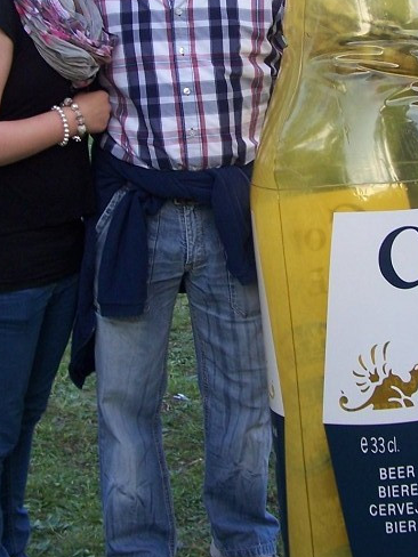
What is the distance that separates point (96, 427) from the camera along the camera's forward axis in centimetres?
408

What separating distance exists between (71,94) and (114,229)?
343 millimetres

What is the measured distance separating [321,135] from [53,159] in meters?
0.66

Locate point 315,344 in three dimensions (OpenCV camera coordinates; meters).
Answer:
(0.23, 0.14, 2.40)

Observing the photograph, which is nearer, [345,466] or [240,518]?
[345,466]

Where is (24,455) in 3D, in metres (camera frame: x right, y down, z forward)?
(-0.48, 0.46, 2.99)

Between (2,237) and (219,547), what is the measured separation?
1.17 metres

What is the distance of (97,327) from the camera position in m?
2.81

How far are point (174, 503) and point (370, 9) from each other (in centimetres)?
182

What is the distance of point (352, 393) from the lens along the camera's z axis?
2351mm

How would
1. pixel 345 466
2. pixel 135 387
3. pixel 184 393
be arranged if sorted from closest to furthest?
pixel 345 466, pixel 135 387, pixel 184 393

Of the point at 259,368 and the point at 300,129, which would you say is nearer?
the point at 300,129

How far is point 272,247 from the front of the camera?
2.44 metres

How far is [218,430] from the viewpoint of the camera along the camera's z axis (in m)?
3.04

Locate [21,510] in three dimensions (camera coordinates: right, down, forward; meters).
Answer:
(-0.50, 0.61, 3.06)

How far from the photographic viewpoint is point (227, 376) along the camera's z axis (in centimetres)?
295

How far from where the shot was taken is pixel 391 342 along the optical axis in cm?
232

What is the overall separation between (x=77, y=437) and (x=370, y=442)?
71.1 inches

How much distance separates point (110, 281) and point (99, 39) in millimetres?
580

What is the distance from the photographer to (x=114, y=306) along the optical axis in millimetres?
2675

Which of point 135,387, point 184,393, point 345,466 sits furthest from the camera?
point 184,393

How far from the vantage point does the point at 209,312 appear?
286cm

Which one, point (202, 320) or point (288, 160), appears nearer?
point (288, 160)
